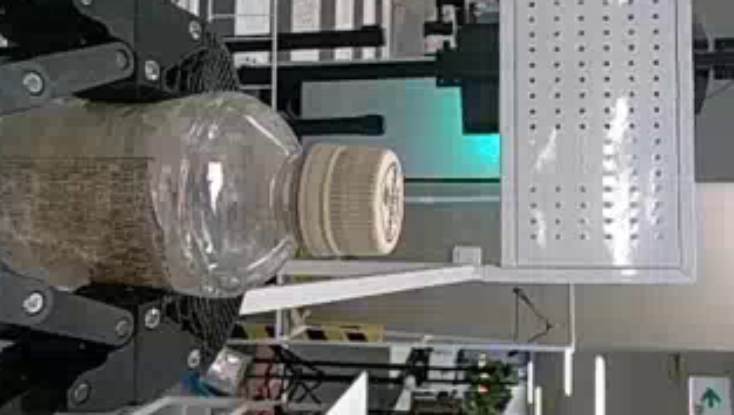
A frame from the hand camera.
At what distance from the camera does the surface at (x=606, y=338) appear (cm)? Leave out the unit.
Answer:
195.3
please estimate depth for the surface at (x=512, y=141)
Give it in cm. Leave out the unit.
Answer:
50.2
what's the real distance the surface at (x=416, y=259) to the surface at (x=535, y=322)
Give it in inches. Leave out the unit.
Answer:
21.5
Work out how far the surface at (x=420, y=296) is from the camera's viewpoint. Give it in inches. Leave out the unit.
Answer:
84.3
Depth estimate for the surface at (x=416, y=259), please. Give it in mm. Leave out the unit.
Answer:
2154
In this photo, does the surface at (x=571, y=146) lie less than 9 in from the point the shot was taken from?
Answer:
No.
